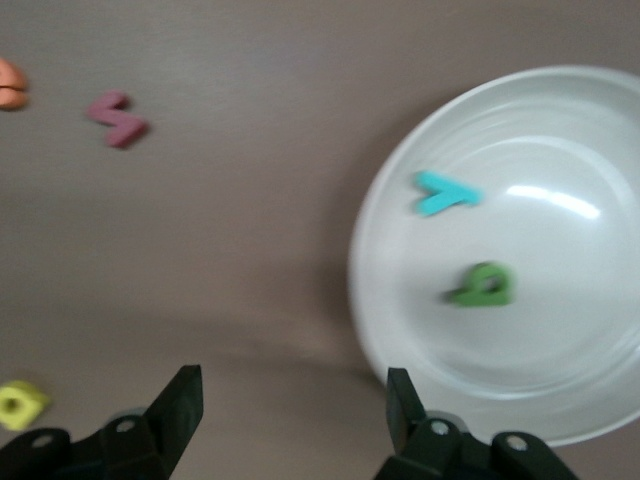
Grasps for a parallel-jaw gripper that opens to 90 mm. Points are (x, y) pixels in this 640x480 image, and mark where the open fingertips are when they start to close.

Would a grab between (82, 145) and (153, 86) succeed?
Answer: Yes

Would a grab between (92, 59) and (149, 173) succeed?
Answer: Yes

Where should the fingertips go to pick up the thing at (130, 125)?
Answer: [[87, 81], [148, 157]]

